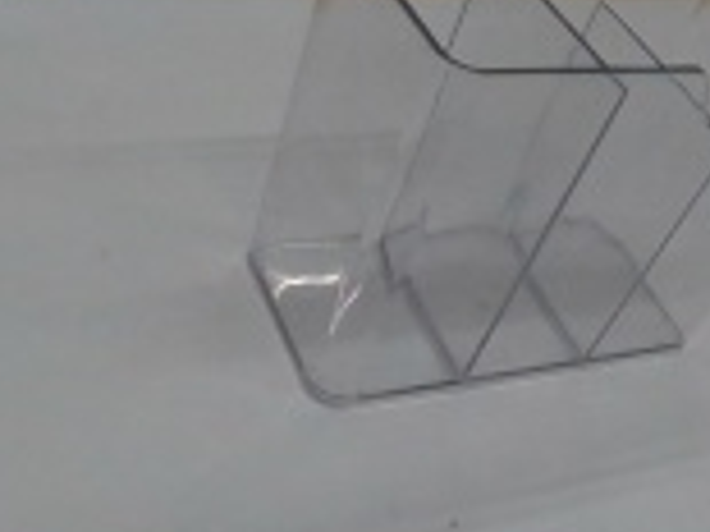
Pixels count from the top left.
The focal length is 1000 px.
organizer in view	Y
